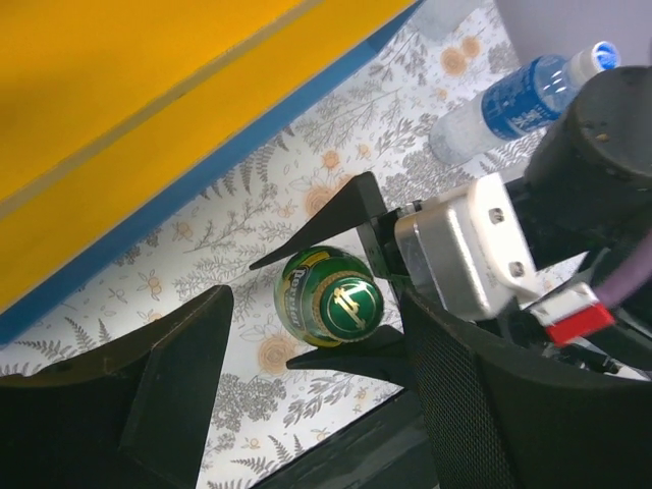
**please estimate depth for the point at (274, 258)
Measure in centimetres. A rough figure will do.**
25 cm

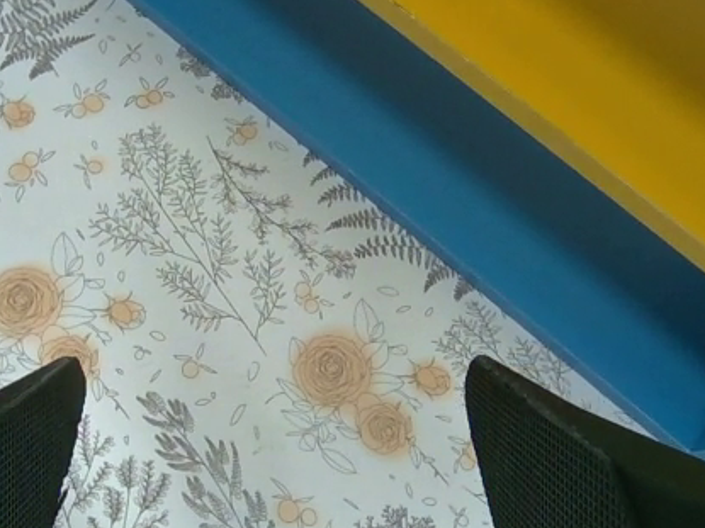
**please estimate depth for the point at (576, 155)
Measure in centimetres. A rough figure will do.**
28 cm

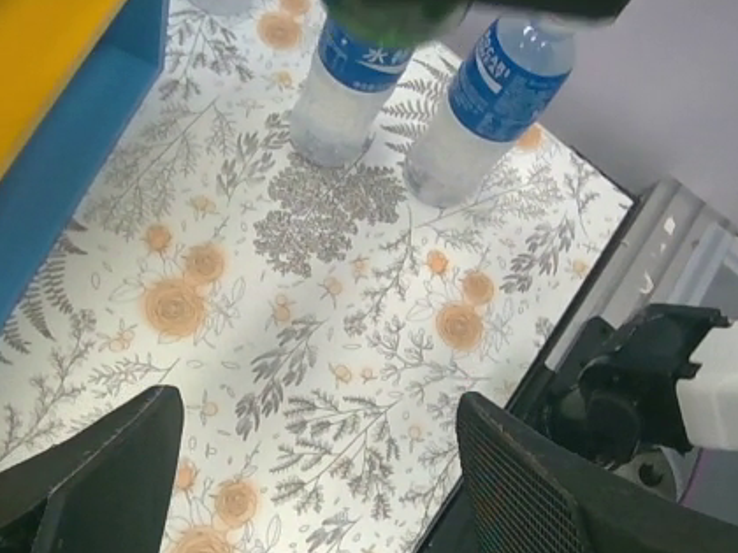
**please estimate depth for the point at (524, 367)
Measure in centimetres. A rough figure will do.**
55 cm

